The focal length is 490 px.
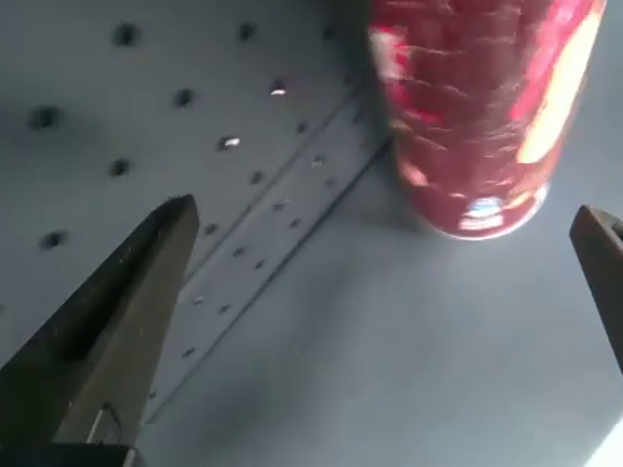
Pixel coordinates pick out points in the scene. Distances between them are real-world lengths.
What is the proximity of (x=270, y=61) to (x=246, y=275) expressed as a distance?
0.093 m

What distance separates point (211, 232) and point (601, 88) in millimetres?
199

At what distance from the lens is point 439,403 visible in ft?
0.640

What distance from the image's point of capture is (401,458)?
0.192 metres

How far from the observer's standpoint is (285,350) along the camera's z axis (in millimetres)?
217

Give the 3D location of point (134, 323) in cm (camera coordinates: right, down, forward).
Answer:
(-3.3, 1.7, 9.2)

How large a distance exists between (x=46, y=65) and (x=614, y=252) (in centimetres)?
11.9

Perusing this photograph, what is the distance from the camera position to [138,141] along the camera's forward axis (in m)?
0.118

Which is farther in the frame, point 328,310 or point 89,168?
point 328,310

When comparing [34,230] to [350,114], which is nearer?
[34,230]

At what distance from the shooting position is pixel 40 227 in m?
0.112

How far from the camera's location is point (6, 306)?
0.118m

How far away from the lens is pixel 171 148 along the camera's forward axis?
0.128 m

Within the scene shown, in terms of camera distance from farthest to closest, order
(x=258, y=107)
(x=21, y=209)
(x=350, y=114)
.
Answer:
1. (x=350, y=114)
2. (x=258, y=107)
3. (x=21, y=209)

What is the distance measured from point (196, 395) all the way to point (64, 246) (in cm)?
12.1

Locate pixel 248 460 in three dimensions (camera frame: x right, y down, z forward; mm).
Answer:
(-26, 96, 205)

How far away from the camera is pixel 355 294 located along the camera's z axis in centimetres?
21.8

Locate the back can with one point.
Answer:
(487, 100)
